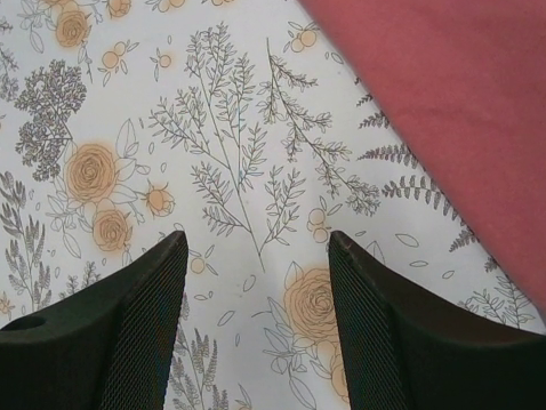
<question>In this picture, how far from the camera is point [143, 334]?
Options: 0.147 m | 0.094 m</question>
<answer>0.094 m</answer>
<question>Find the real distance, not the image one, between point [384, 35] and point [332, 251].
Options: 0.075 m | 0.152 m | 0.309 m</question>
<answer>0.152 m</answer>
<question>Estimate how far from the lens point [384, 35] is.
Options: 0.040 m | 0.074 m | 0.134 m | 0.244 m</question>
<answer>0.244 m</answer>
<question>Given point [158, 77] and point [353, 214], return the one closer to the camera.
Options: point [353, 214] | point [158, 77]</question>
<answer>point [353, 214]</answer>
<question>Is it point [423, 2] or point [332, 251] that's closer to the camera?
Options: point [332, 251] | point [423, 2]</question>
<answer>point [332, 251]</answer>
<question>In three-dimensional space, how far apart are point [158, 77] and point [143, 334]?
Options: 0.468 m | 0.224 m</question>
<answer>0.224 m</answer>
<question>Is point [207, 307] more than 0.1 m from where the picture was taken?
Options: Yes | No</question>
<answer>Yes</answer>
